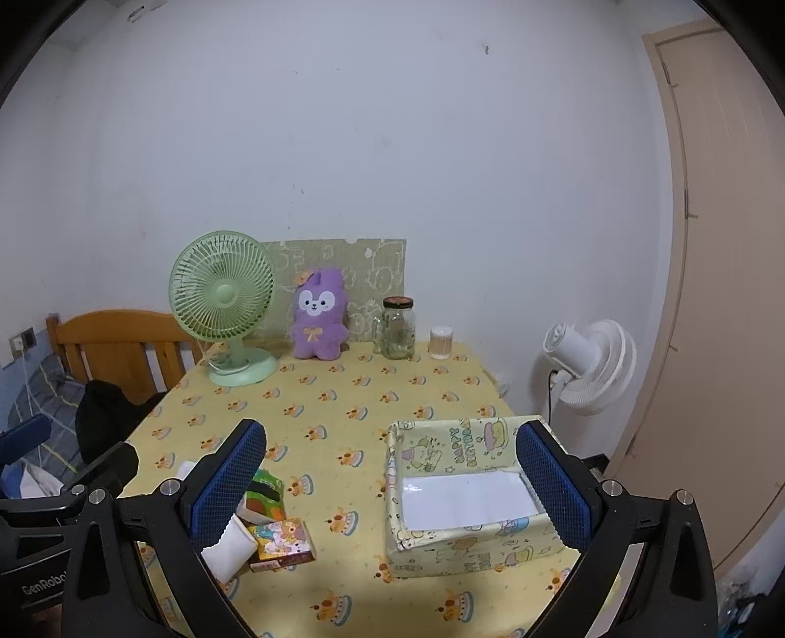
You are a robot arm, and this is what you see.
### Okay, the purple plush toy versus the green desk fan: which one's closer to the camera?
the green desk fan

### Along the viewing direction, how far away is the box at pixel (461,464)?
about 35.2cm

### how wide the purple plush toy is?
about 12.4cm

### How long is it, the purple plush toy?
about 22.1cm

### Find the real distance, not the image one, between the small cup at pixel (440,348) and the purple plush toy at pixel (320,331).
about 29.2cm

